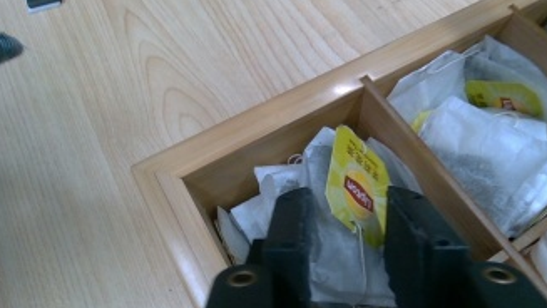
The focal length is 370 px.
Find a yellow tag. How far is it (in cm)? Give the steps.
Position in the image: (500, 94)
Edge pixels: (465, 89), (539, 102)
Apparent size = sqrt((539 - 465)^2 + (102 - 89)^2) = 75 px
True size ≈ 2.8 cm
Distance = focal length * true size / apparent size = 370 * 2.8 / 75 = 13.8 cm
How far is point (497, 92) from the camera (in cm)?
13.7
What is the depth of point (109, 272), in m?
0.169
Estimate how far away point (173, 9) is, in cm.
24.2
